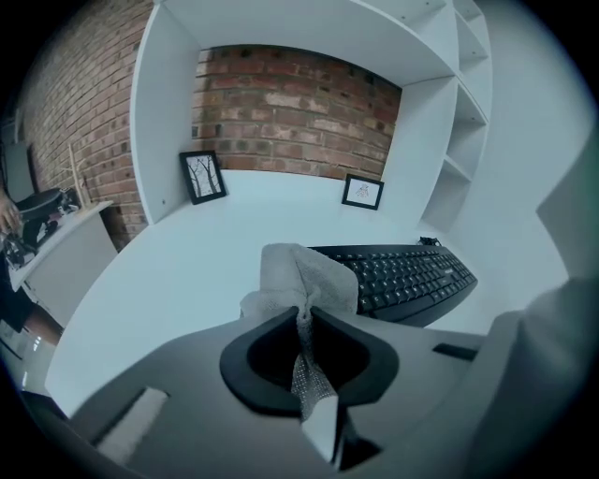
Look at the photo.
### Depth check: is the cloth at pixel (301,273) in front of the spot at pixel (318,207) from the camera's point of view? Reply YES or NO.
YES

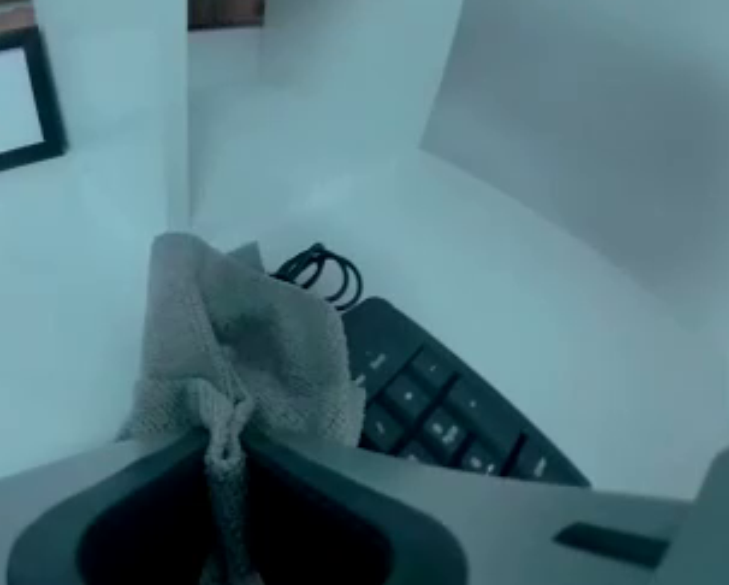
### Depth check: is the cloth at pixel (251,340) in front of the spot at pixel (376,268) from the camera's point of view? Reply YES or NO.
YES

